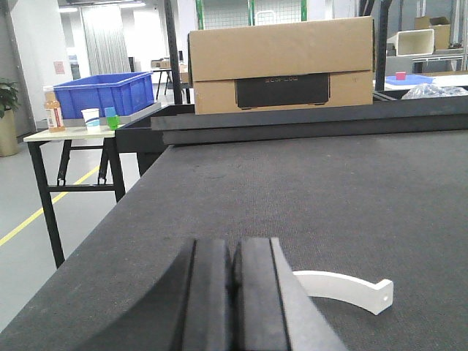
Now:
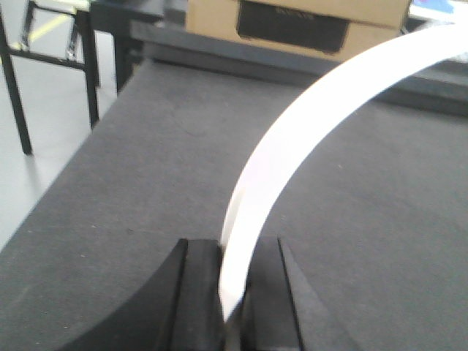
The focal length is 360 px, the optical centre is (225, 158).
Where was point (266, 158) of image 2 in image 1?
moved
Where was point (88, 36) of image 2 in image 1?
[115, 158]
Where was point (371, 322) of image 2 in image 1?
[411, 259]
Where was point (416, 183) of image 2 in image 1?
[429, 170]
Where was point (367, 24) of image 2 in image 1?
[342, 71]
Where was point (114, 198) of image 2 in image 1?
[149, 223]
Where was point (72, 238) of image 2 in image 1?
[116, 251]
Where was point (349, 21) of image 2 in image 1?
[328, 74]
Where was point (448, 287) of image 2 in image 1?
out of view
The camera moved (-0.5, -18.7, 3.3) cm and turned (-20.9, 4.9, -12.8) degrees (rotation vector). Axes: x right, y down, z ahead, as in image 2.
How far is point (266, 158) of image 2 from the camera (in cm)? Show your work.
Match in image 1: it moved, so can't triangulate
Depth by eye ≈ 9.3 cm
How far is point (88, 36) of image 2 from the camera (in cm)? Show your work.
Match in image 1: (115, 158)
Lens distortion: small
Without the rotation = (115, 158) rotated by (20.9, -4.9, 12.8) degrees = (88, -13)
Parallax in y = -13 − 36 = -49 px
Pixels from centre = -13 − 158 = -171 px
Depth = (focal length × move down − pixels from centre × move ahead) / parallax = (360 × (-18.7) − (-171) × 3.3) / (-49) = (-6732 − (-564.3)) / (-49) = -6167.7 / (-49) = 125.9 cm
